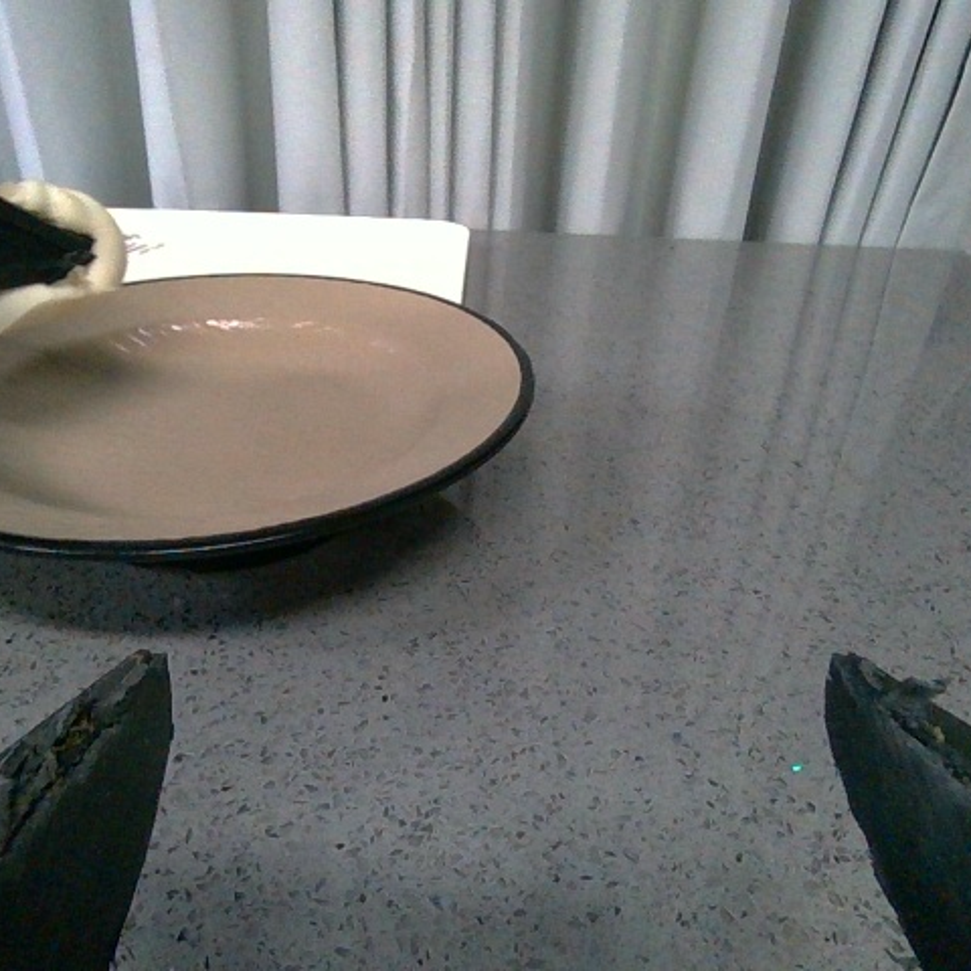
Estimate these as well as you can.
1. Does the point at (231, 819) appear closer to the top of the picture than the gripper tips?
No.
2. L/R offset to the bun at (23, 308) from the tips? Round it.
15 centimeters left or so.
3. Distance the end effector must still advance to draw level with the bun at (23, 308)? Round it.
20 centimeters along the approach axis.
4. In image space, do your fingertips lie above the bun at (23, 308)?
No.
